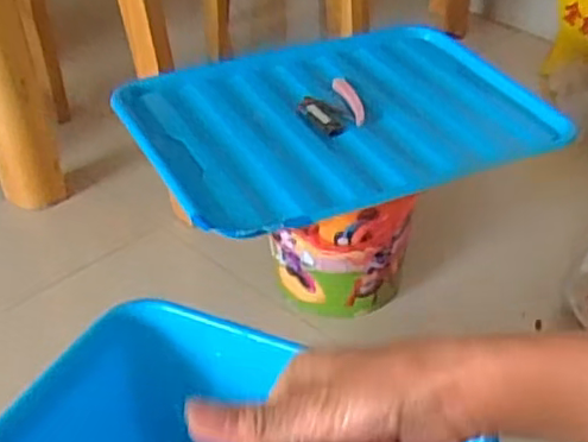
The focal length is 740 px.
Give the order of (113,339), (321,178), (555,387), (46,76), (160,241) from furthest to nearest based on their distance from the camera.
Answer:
(46,76) → (160,241) → (321,178) → (113,339) → (555,387)

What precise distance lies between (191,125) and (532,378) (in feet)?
2.436

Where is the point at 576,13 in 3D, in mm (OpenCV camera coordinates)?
(622, -450, 1621)

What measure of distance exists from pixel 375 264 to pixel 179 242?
356 mm

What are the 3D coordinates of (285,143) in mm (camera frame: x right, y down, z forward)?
(-7, -93, 939)

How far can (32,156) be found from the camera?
1340 mm

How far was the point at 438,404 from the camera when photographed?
0.310 metres

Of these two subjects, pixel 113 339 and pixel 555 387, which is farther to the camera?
pixel 113 339

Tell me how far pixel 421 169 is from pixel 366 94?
0.648 feet

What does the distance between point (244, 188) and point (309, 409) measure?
1.802 ft

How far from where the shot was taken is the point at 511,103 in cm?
101.0

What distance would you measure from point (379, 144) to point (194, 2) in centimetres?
87.2

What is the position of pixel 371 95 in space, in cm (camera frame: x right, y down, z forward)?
(11.0, -17.0, 104.1)

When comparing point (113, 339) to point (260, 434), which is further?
point (113, 339)

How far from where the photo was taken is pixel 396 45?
46.04 inches

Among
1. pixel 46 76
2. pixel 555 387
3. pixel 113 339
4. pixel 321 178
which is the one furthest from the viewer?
pixel 46 76

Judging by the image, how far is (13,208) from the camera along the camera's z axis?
1329 millimetres

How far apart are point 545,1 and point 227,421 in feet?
6.717

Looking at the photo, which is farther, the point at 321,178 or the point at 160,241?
the point at 160,241

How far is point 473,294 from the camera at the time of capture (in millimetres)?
1352

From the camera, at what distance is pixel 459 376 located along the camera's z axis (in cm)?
30.7

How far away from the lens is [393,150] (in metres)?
0.928

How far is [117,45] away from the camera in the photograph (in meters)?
1.769
